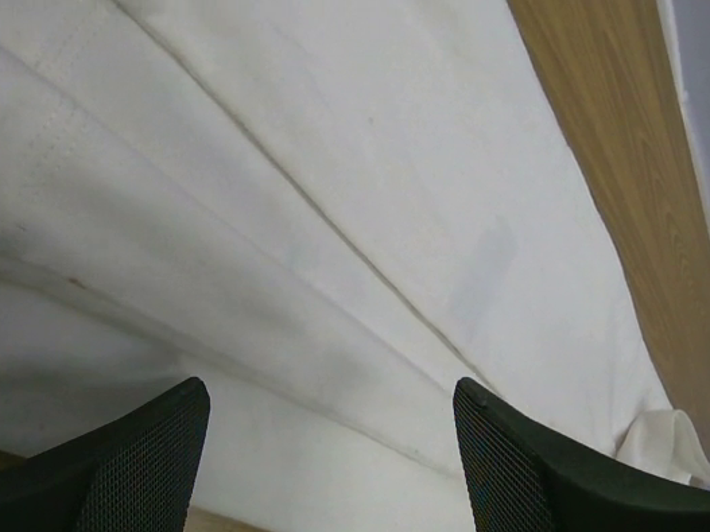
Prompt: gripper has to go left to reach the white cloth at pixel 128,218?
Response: yep

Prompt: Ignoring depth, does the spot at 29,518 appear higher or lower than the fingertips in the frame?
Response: lower

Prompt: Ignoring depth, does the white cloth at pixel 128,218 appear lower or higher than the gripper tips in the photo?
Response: higher

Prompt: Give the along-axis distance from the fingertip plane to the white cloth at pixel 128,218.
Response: 0.029 metres

